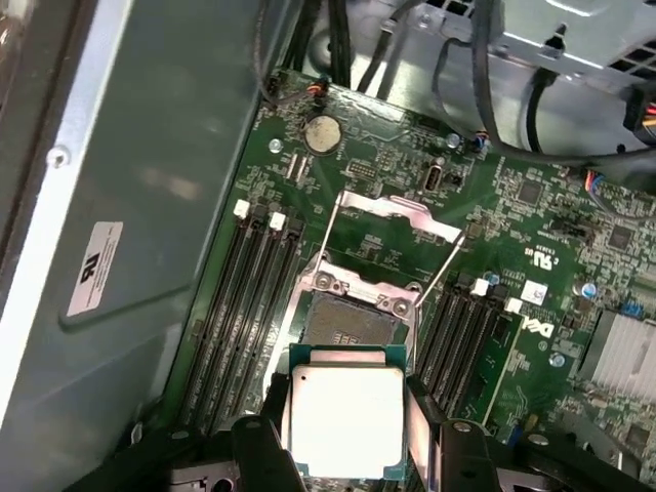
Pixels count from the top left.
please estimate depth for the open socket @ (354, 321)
Approximately 23.4 centimeters.
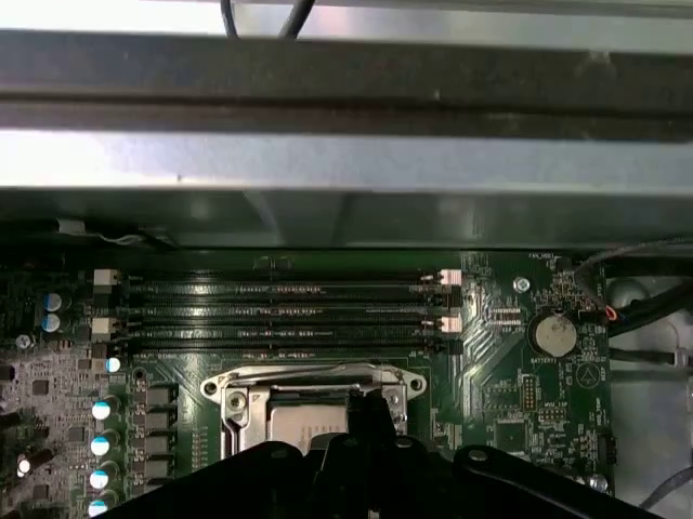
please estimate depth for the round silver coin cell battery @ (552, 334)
Approximately 20.2 centimeters.
